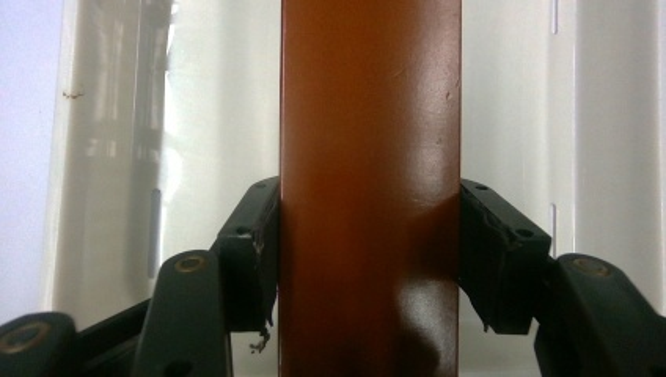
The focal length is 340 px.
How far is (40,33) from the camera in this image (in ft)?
0.440

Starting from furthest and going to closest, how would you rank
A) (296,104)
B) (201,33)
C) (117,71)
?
(201,33) > (117,71) > (296,104)

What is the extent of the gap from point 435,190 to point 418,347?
4.0cm

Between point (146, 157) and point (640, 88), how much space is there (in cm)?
19.3

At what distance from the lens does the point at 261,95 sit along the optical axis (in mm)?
142

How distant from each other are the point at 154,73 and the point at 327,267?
0.106 meters

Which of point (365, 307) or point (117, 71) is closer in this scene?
point (365, 307)

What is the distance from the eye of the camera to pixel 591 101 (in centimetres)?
15.0

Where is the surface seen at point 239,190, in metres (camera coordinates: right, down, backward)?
(-0.038, 0.001, -0.140)

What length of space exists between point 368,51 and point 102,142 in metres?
0.091

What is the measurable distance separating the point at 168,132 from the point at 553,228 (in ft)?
0.572

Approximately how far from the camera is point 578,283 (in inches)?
2.42

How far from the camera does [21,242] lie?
5.18 inches

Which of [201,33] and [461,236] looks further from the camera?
[201,33]

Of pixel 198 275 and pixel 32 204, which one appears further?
pixel 32 204

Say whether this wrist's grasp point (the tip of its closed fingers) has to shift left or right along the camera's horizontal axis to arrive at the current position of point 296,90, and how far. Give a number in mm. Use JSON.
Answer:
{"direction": "left", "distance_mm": 18}

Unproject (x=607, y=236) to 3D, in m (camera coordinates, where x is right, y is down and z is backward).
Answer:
(0.115, 0.020, -0.141)

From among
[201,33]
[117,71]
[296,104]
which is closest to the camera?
[296,104]

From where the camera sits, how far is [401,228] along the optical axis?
0.087 metres

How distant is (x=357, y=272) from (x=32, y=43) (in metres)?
0.155

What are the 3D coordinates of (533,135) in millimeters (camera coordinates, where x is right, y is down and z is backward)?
(93, -25, -157)

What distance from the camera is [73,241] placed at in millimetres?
102

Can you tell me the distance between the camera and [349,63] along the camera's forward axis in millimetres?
85

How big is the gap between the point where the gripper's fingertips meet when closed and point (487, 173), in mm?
76

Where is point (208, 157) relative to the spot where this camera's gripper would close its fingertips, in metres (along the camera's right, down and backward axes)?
(-0.059, -0.021, -0.026)

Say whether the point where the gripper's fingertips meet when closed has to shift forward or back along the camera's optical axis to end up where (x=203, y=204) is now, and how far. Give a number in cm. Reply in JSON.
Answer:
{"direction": "forward", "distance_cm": 2.6}

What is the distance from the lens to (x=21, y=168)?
0.434 ft
